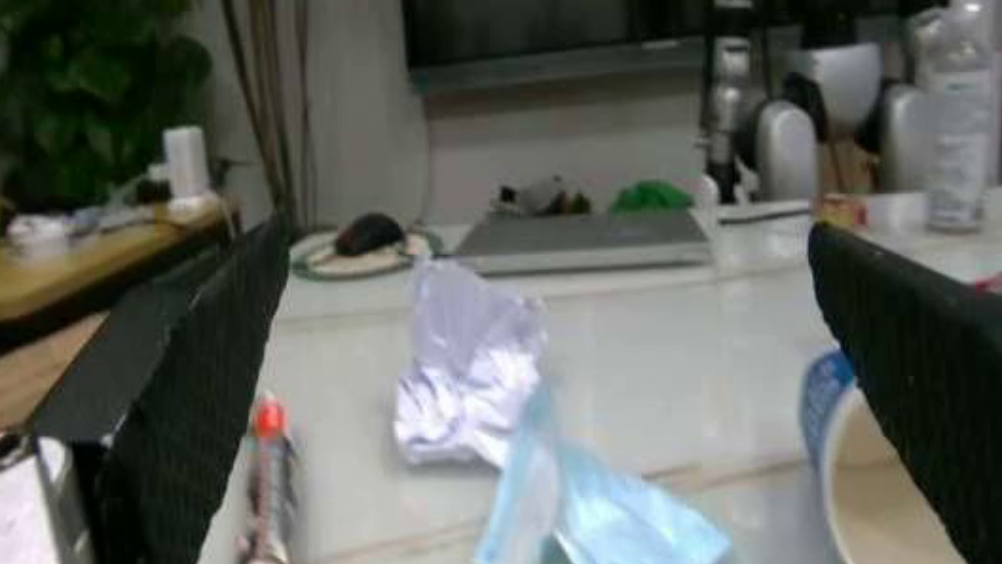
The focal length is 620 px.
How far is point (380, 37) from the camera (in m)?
2.605
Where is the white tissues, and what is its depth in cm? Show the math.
Pixel: (471, 376)
Edges: (411, 359), (538, 378)
Apparent size = sqrt((538 - 411)**2 + (378 - 359)**2) = 128 px
Actual size ~ 9.6 cm
Distance from the camera = focal length * actual size / apparent size = 620 * 9.6 / 128 = 46.5 cm
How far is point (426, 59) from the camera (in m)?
2.468
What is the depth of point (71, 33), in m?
2.304
